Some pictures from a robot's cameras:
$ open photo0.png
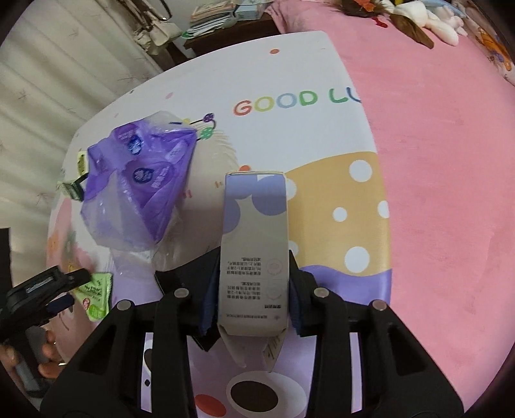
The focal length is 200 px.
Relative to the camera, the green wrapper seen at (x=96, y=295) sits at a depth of 16.2 centimetres.
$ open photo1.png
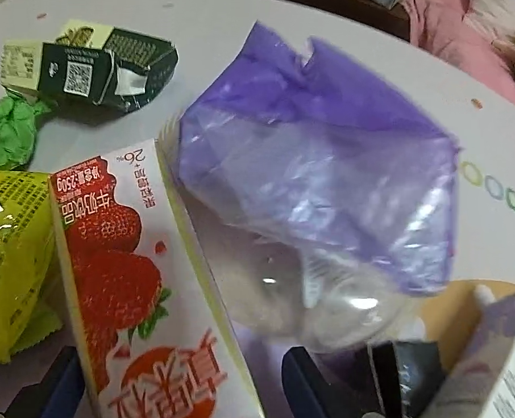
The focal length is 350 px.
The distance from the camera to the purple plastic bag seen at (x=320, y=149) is 12.2 centimetres.
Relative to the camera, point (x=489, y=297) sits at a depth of 16.3 centimetres.
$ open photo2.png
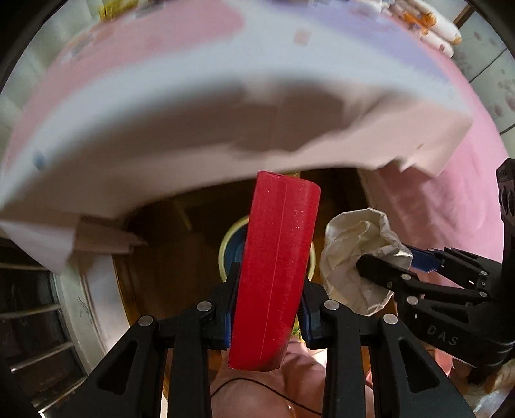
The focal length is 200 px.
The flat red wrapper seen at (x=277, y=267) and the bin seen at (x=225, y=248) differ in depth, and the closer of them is the flat red wrapper.
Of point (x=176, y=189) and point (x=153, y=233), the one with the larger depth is point (x=153, y=233).
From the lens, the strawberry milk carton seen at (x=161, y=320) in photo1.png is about 9.7 centimetres away.
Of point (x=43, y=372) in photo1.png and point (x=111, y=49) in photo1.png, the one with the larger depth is point (x=111, y=49) in photo1.png.
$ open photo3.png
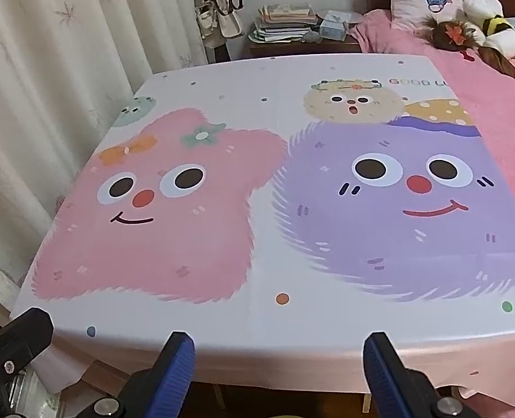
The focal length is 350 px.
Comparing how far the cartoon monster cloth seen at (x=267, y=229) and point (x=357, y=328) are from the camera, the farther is the cartoon monster cloth seen at (x=267, y=229).
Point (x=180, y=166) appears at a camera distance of 53.4 centimetres.
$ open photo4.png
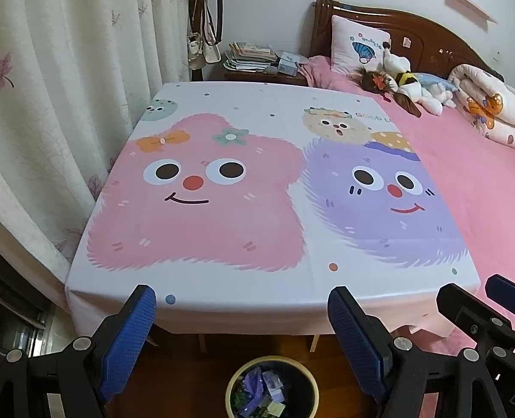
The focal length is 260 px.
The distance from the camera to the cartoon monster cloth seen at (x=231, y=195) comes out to 43.2 centimetres.
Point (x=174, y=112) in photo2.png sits 10.4 centimetres from the camera.
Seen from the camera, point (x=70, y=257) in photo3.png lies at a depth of 45.0 centimetres.
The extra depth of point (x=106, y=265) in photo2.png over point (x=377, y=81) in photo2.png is 40.2 centimetres.
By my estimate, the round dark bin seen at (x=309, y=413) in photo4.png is 52.0 centimetres from the camera.
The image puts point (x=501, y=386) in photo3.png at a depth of 32.2 centimetres.
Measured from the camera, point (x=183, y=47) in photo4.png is 106.7 centimetres away.
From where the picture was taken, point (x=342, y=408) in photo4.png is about 71.9 centimetres away.
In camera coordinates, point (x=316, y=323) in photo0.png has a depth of 6.6 centimetres.
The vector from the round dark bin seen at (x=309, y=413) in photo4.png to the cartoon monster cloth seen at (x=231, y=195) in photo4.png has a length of 58.0 centimetres.
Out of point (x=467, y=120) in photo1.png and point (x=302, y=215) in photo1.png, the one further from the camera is point (x=467, y=120) in photo1.png.
